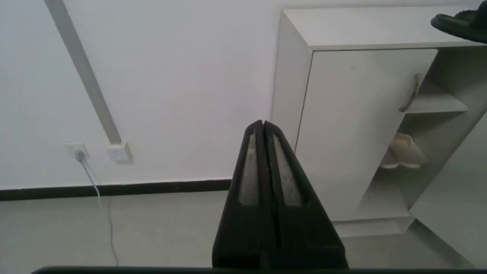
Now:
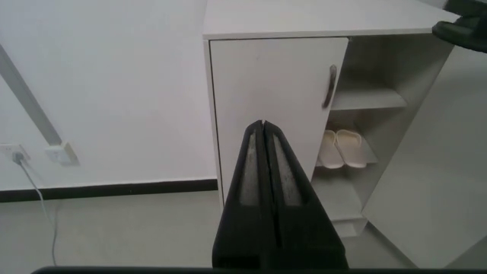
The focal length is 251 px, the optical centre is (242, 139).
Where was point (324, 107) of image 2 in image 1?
[401, 111]
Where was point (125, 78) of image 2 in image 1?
[191, 82]
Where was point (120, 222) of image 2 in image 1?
[171, 218]
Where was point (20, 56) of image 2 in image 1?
[99, 61]
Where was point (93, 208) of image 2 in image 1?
[144, 204]
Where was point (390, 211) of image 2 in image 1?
[443, 210]
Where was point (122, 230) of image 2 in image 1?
[173, 225]
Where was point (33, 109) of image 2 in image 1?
[102, 111]
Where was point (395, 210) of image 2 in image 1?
[448, 209]
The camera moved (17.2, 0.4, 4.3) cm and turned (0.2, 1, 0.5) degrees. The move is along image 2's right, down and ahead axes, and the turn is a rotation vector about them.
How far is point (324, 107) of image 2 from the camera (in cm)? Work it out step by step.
In image 1: (401, 111)
Lens distortion: small
With the camera's turn undone = (401, 111) rotated by (-0.2, -1, -0.5) degrees = (395, 111)
Shift in x = 395 - 324 = 71 px
Pixels from centre = 395 - 242 = 153 px
Depth = (focal length · move right - pixels from centre · move ahead) / shift = (251 · 17.2 - 153 · 4.3) / 71 = (4317.2 - 657.9) / 71 = 3659.3 / 71 = 51.5 cm
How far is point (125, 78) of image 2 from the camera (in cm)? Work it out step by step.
In image 1: (191, 82)
Lens distortion: small
With the camera's turn undone = (191, 82) rotated by (-0.2, -1, -0.5) degrees = (186, 83)
Shift in x = 186 - 125 = 61 px
Pixels from centre = 186 - 242 = -56 px
Depth = (focal length · move right - pixels from centre · move ahead) / shift = (251 · 17.2 - (-56) · 4.3) / 61 = (4317.2 - (-240.8)) / 61 = 4558 / 61 = 74.7 cm
